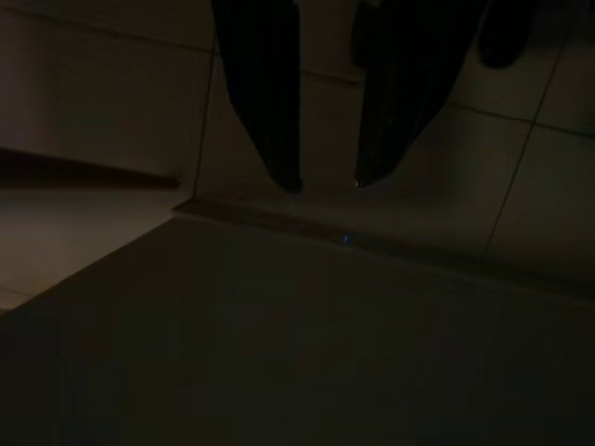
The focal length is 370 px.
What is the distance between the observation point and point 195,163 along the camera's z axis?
71.2 cm

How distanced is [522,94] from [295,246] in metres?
0.456

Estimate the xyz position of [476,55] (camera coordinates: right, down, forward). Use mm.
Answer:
(297, -281, 601)

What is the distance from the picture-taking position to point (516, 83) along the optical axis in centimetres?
60.6

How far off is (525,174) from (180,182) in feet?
2.091

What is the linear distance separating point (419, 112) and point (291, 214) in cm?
62.9

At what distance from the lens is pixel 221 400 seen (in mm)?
265

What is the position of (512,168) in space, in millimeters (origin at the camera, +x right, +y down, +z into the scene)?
(384, -102, 647)

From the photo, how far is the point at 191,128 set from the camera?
69.6 centimetres

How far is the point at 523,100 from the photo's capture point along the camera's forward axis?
24.11 inches

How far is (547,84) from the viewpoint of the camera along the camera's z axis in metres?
0.601

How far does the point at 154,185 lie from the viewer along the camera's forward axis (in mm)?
722

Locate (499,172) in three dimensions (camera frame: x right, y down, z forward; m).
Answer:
(0.363, -0.096, 0.651)

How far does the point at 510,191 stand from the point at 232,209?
0.513 meters

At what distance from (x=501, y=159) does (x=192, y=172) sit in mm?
566

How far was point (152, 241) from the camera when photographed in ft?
1.672

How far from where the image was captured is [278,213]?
2.332 feet

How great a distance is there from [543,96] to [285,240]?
49.0 centimetres
